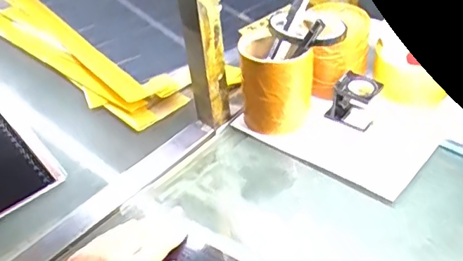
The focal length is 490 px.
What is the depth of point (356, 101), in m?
0.540
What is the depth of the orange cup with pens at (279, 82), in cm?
54.9
